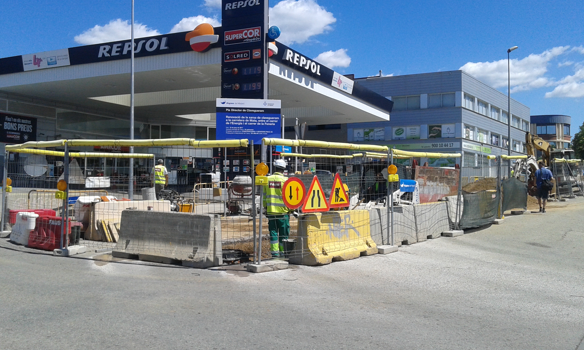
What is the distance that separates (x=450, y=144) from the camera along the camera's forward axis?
43198 mm

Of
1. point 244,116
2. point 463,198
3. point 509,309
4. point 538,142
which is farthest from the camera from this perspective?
point 538,142

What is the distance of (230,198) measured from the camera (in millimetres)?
13914

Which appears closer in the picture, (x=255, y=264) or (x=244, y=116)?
(x=255, y=264)

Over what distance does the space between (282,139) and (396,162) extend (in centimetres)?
822

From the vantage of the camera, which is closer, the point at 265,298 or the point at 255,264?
the point at 265,298

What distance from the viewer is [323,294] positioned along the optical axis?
6038mm

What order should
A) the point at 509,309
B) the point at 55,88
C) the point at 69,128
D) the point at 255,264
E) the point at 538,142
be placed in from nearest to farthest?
the point at 509,309
the point at 255,264
the point at 538,142
the point at 55,88
the point at 69,128

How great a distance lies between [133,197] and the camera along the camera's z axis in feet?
43.9

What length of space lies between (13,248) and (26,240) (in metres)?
0.30

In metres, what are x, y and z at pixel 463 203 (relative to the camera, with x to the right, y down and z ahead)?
(4.87, 0.81, 12.15)

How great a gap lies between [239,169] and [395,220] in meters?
11.4

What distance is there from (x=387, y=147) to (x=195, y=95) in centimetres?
2154

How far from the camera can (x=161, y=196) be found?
50.8 feet

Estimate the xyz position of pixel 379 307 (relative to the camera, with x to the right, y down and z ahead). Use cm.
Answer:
(114, 172, 557)

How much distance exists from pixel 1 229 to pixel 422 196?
1149 centimetres

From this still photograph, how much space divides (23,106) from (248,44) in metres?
18.4

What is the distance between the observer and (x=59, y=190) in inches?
341

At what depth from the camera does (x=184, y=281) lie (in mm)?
6599

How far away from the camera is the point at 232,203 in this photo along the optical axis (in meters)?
14.0

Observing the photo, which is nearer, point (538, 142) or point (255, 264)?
point (255, 264)

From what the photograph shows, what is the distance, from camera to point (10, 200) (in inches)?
422

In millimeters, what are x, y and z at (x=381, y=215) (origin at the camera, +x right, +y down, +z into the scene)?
(1971, 891, 9429)
